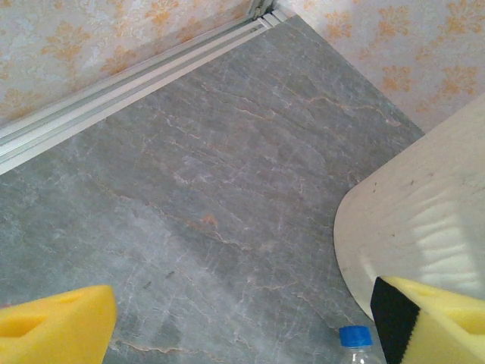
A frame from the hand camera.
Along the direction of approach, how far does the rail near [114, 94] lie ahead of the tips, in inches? 12 in
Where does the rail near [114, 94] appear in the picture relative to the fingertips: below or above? above
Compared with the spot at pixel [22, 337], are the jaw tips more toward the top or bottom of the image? top
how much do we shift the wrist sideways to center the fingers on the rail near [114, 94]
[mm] left: 163 mm
